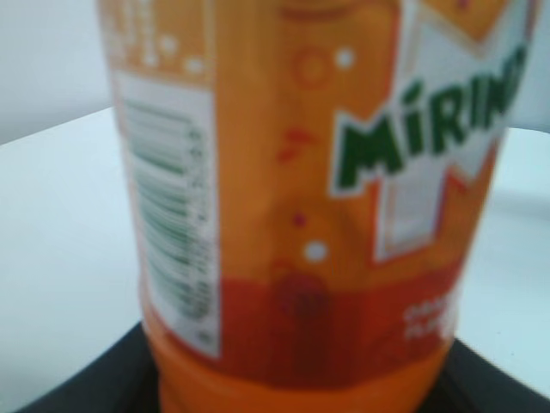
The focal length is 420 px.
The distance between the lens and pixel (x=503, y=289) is 8.6 inches.
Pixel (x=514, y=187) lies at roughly 13.4 inches from the camera.
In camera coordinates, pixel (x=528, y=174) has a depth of 14.6 inches.
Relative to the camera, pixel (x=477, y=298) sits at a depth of 8.2 inches.
